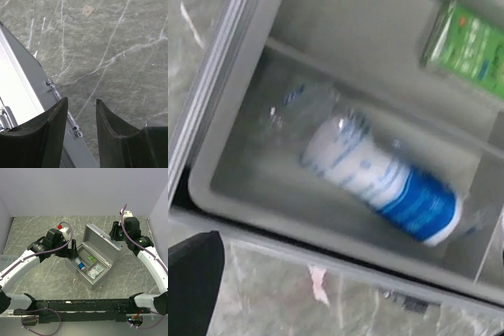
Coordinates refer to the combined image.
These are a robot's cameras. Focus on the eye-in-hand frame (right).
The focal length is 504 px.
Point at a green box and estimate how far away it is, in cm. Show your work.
Pixel: (479, 55)
Edges: (463, 87), (497, 27)
Apparent span = sqrt((497 - 463)^2 + (87 - 27)^2) = 69 px
True span ≈ 3.7 cm
Depth = focal length * true span / apparent span = 504 * 3.7 / 69 = 27.0 cm
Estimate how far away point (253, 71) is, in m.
0.20
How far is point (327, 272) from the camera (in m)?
0.35
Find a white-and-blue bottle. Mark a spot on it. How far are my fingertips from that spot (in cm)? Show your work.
Where the fingertips would meet: pixel (361, 246), depth ≈ 14.9 cm
White-and-blue bottle: pixel (378, 177), depth ≈ 23.0 cm
Ahead = object depth - fingertip depth = 23.0 - 14.9 = 8.1 cm
Right of the fingertips ≈ 0.5 cm
Down from the fingertips ≈ -2.2 cm
Total distance = sqrt(ahead^2 + right^2 + down^2) = sqrt(8.1^2 + 0.5^2 + (-2.2)^2) = 8.4 cm
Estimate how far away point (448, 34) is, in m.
0.25
